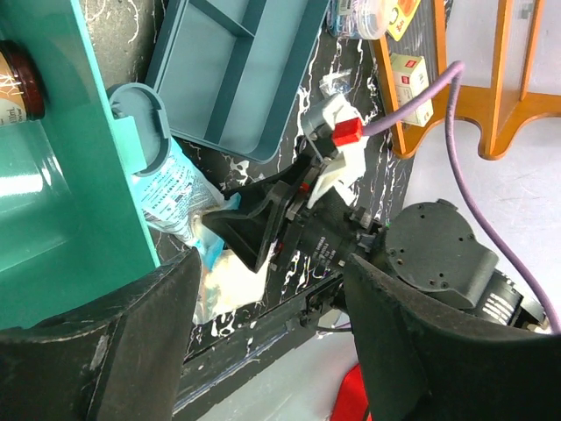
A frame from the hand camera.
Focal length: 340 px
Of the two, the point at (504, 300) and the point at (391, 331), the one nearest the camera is the point at (391, 331).
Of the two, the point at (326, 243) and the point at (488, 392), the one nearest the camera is the point at (488, 392).
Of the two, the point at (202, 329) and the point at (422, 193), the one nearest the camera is the point at (202, 329).
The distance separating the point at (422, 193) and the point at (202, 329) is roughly 59.7 centimetres.
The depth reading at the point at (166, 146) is 19.4 centimetres.
